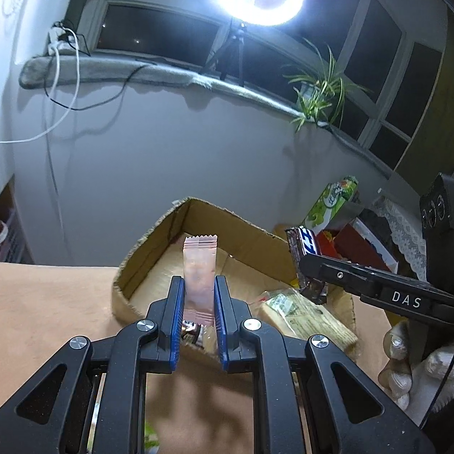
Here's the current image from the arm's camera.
Q: How big is the pink sachet along its longest side (centimetres)? Digits only.
A: 4.8
Q: Which of these two is further from the camera: the potted plant, the pink sachet?
A: potted plant
Q: From this photo, how wide is the pink sachet (centimetres)? Digits only.
A: 1.6
